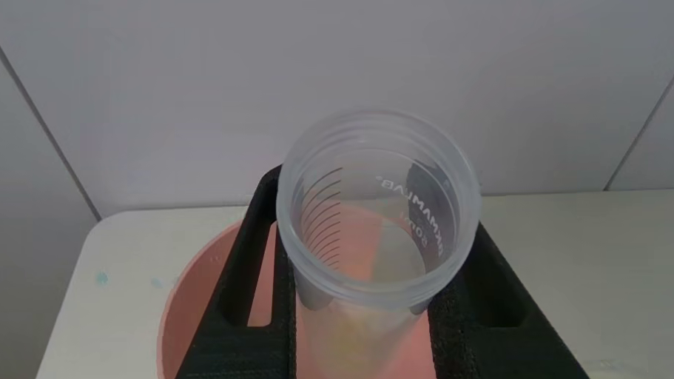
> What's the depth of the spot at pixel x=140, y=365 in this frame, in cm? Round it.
30
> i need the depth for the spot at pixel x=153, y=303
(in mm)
326
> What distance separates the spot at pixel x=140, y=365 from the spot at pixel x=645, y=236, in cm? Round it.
37
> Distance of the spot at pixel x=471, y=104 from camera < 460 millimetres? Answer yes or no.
yes
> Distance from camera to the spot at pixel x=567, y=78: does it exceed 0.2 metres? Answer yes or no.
yes
